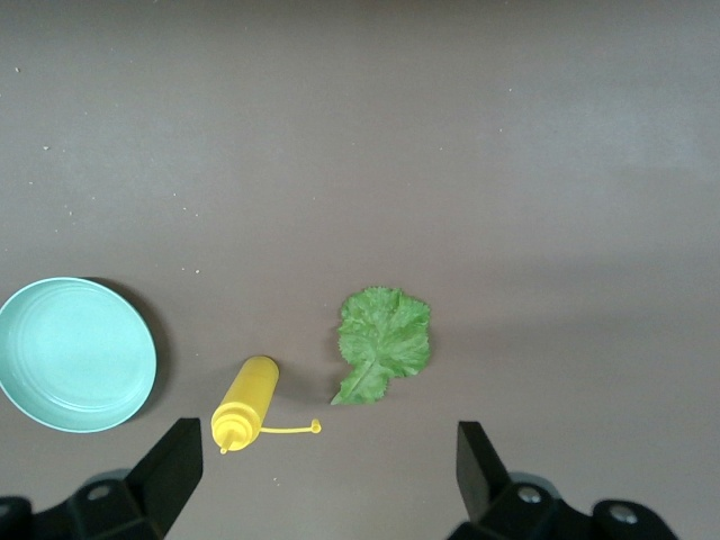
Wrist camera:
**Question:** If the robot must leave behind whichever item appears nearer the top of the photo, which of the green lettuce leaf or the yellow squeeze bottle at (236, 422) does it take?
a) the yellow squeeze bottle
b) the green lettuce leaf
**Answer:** a)

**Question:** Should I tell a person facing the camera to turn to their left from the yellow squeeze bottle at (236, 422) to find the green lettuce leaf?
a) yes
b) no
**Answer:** a)

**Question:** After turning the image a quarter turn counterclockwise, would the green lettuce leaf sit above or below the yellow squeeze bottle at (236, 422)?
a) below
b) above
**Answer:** b)

